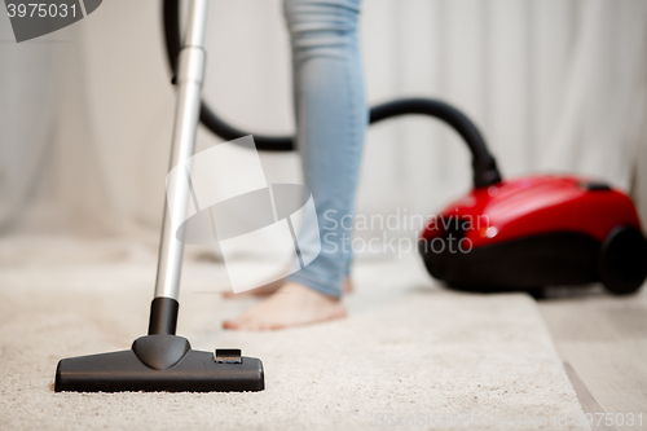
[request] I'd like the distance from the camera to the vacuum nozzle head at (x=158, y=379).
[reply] 112.5 centimeters
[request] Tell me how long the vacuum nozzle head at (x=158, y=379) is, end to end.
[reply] 26.5 centimeters
